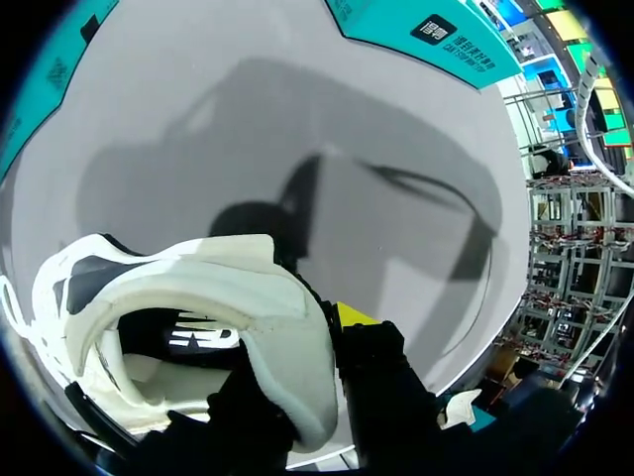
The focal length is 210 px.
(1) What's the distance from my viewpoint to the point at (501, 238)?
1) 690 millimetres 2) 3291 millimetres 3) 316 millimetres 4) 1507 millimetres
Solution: 3
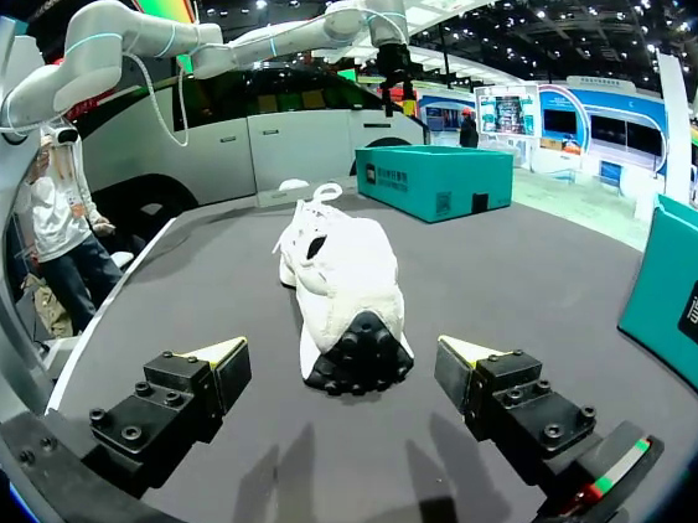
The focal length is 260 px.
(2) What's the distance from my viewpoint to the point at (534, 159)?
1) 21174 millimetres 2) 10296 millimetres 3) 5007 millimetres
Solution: 3
